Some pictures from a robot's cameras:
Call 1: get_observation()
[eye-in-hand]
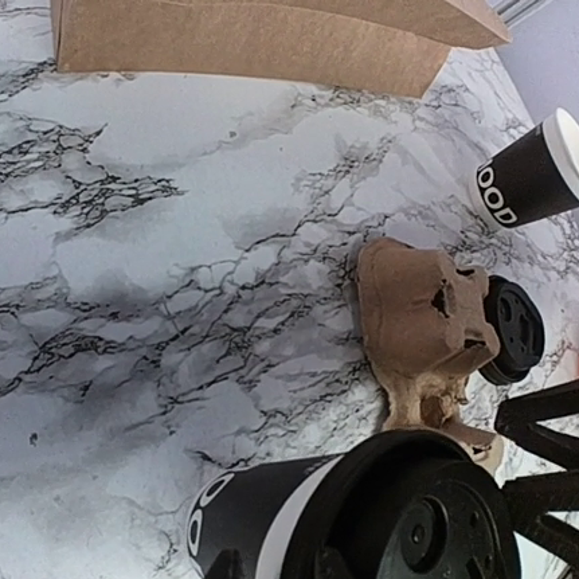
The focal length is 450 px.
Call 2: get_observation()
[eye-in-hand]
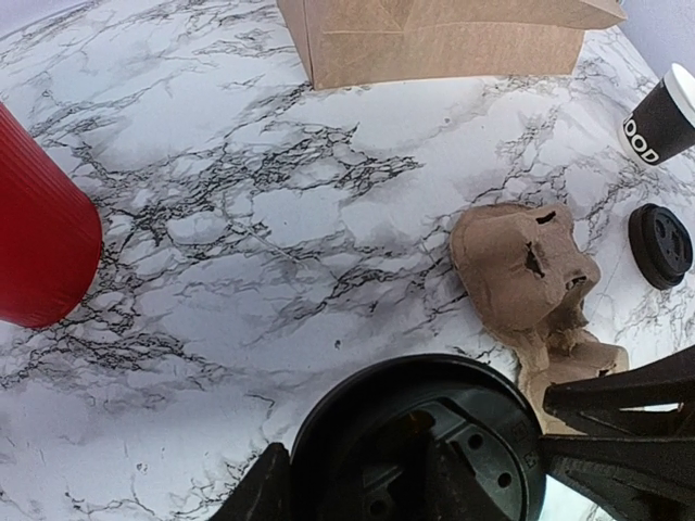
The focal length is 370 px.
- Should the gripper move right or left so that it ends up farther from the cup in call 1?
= left
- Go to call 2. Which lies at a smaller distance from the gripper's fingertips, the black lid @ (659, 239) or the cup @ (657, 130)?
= black lid
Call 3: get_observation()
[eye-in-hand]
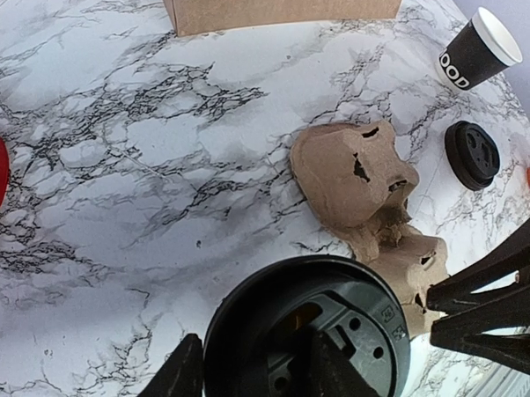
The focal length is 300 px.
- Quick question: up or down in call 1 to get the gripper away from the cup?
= down
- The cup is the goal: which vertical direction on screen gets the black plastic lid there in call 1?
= up
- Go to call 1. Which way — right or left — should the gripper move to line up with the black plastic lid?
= right
